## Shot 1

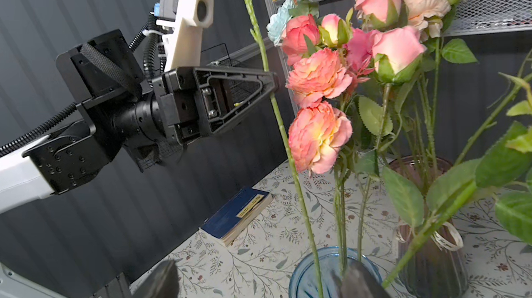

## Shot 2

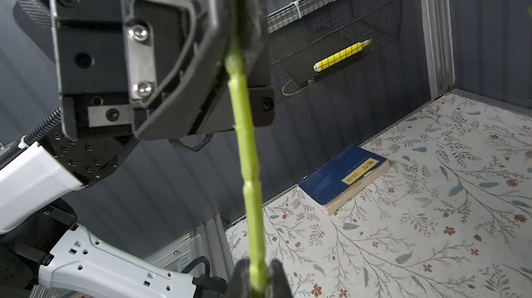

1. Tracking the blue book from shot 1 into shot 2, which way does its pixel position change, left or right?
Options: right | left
right
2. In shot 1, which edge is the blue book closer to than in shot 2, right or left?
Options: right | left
left
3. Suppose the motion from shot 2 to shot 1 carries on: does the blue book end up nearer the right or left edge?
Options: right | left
left
